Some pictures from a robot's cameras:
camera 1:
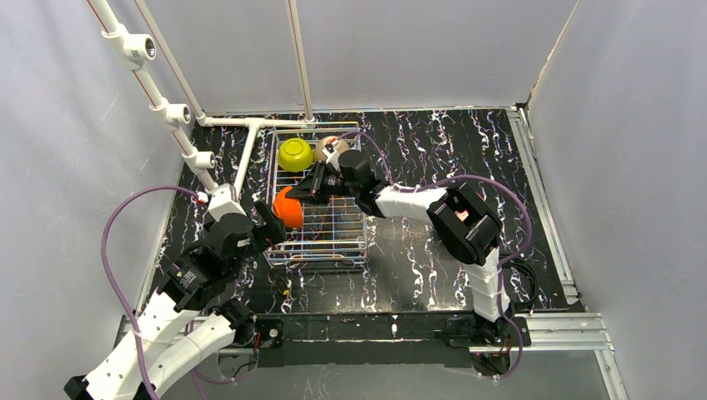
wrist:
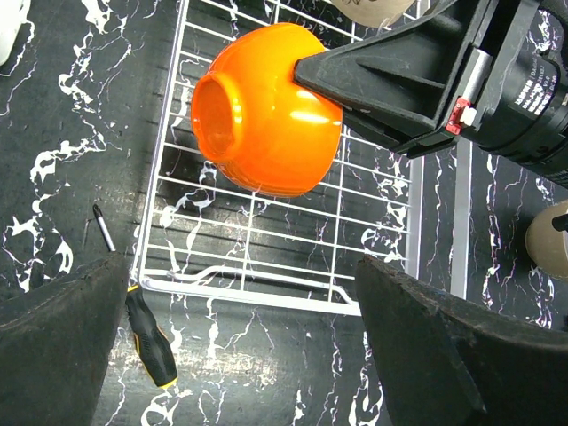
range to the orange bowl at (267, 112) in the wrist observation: 21 centimetres
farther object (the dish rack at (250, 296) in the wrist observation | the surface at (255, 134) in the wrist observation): the dish rack at (250, 296) in the wrist observation
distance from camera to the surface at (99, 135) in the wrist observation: 31 centimetres
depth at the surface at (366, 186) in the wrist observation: 43 centimetres
